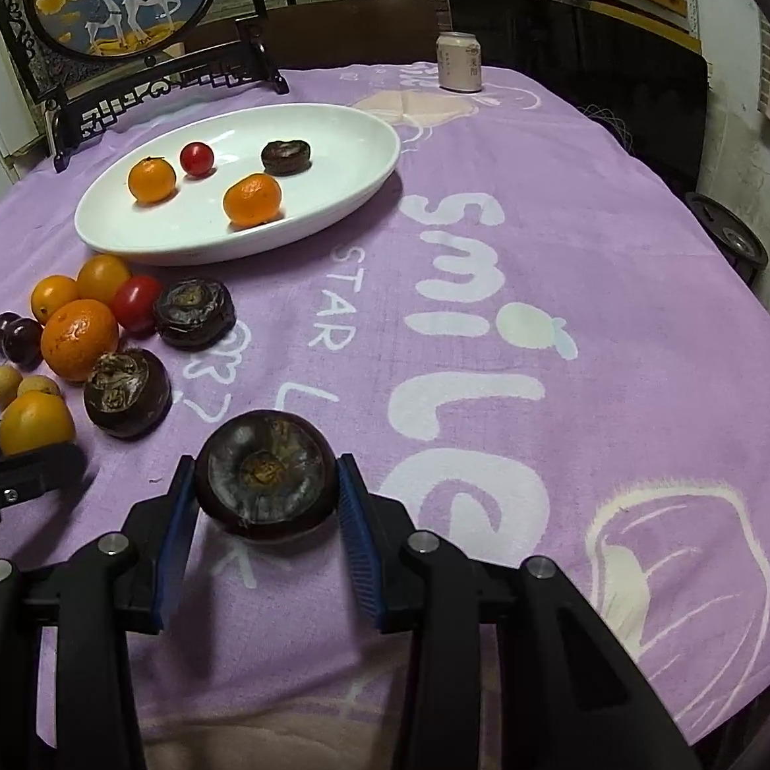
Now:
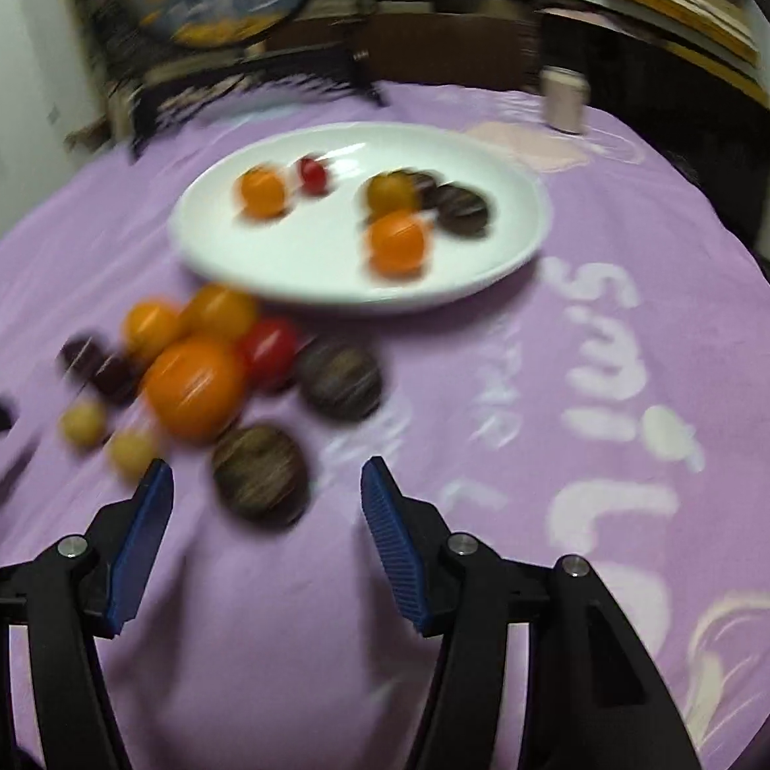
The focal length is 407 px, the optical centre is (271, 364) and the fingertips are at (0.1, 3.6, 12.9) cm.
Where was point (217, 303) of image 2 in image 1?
[100, 270]
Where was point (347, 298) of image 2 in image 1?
[201, 247]
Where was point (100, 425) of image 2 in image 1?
[15, 382]
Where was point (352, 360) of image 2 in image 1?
[197, 294]
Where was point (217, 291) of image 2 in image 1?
[100, 261]
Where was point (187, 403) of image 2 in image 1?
[67, 344]
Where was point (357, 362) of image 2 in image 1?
[201, 295]
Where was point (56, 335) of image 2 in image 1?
out of view
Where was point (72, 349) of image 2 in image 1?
out of view
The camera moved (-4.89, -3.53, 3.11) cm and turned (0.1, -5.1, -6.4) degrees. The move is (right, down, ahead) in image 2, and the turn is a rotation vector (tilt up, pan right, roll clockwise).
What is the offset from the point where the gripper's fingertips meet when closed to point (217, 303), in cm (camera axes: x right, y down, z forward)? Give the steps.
In image 1: (100, 270)
Lens distortion: too large to triangulate
Estimated depth ≈ 19.3 cm
Right of the camera = (x − centre x) × depth / focal length = (217 − 271) × 19.3 / 407 = -2.6 cm
Down from the camera = (y − centre y) × depth / focal length = (303 − 364) × 19.3 / 407 = -2.9 cm
From the fingertips = (right, down, depth) − fingertips = (-2.6, -2.9, 19.3) − (0.1, 3.6, 12.9) = (-2.7, -6.5, 6.4) cm
Between the fingers? no
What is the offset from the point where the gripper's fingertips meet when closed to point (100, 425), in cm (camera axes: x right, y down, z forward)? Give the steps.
In image 1: (15, 382)
Lens distortion: too large to triangulate
Estimated depth ≈ 17.8 cm
Right of the camera ≈ -8.0 cm
Down from the camera ≈ 2.9 cm
From the fingertips = (right, down, depth) − fingertips = (-8.0, 2.9, 17.8) − (0.1, 3.6, 12.9) = (-8.1, -0.7, 4.9) cm
Between the fingers? no
